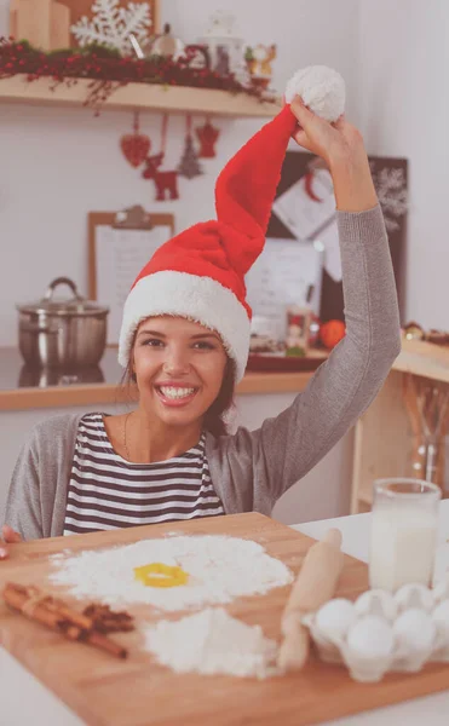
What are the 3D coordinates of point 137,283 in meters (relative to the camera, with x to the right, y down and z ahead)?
(-0.13, -0.12, 1.55)

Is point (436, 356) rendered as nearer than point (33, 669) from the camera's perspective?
No

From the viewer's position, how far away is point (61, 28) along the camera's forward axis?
9.57 ft

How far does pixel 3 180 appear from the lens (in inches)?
119

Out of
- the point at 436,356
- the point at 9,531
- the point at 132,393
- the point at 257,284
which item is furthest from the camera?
the point at 257,284

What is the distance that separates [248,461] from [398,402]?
4.95 feet

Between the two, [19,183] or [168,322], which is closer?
[168,322]

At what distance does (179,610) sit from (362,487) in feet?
6.38

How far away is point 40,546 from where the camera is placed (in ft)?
3.64

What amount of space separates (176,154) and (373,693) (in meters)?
2.61

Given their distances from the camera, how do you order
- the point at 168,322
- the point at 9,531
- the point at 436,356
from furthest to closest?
the point at 436,356, the point at 168,322, the point at 9,531

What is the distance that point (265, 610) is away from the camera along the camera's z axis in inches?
37.3

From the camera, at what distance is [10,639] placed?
0.89m

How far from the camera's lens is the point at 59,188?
3115 millimetres

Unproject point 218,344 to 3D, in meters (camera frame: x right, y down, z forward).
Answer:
(-0.01, -0.03, 1.45)

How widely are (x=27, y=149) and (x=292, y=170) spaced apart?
2.74 ft

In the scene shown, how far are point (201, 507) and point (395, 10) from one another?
2.38 metres

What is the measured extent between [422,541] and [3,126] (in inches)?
92.5

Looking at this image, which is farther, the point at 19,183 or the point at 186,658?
the point at 19,183

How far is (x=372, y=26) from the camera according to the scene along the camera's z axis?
3418 millimetres

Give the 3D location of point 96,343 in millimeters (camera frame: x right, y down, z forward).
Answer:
(-340, -53, 2758)

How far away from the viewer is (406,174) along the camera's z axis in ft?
10.9

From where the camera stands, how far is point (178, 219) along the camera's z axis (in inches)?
130
